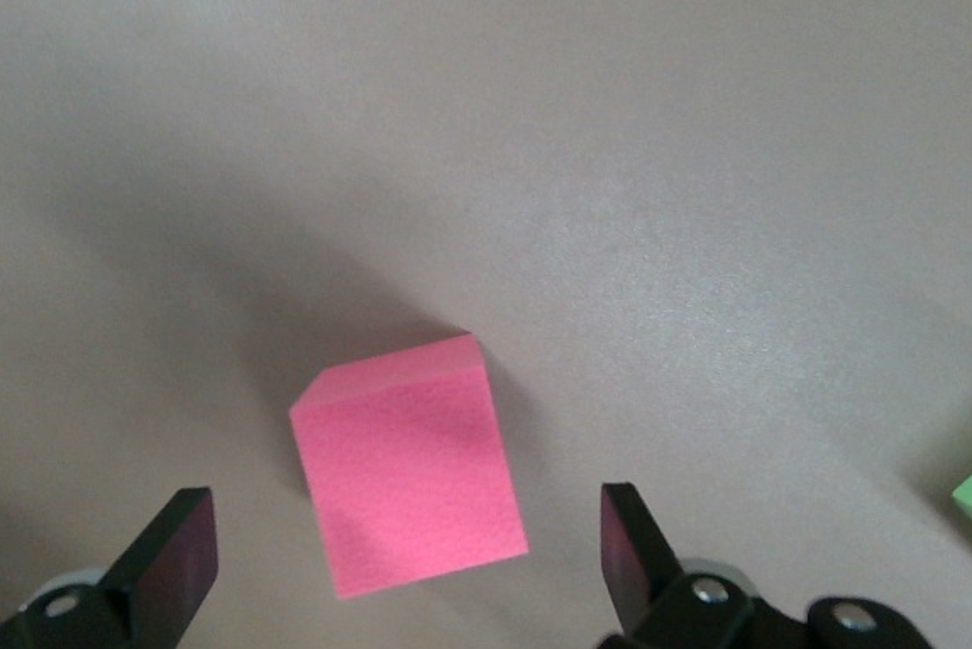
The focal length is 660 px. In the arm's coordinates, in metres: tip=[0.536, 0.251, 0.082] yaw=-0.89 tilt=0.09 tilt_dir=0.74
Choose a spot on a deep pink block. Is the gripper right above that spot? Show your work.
Deep pink block: at (398, 438)
Where the gripper would land: (415, 456)
Error right in the image ≈ -0.005 m
Error up in the image ≈ 0.005 m
Image right, in the arm's axes = (cos(yaw), sin(yaw)) = (cos(-0.89), sin(-0.89)) = (0.629, -0.777)
Image up, in the arm's axes = (-sin(yaw), cos(yaw)) = (0.777, 0.629)
Move = error right × image right + error up × image up = -0.005 × (0.629, -0.777) + 0.005 × (0.777, 0.629) = (0.001, 0.007) m
Goal = tip + move = (0.536, 0.251) + (0.001, 0.007) = (0.537, 0.258) m
Distance to move = √(0.001² + 0.007²) = 0.007 m
Lined up (within 0.02 m)? 0.007 < 0.02, so yes
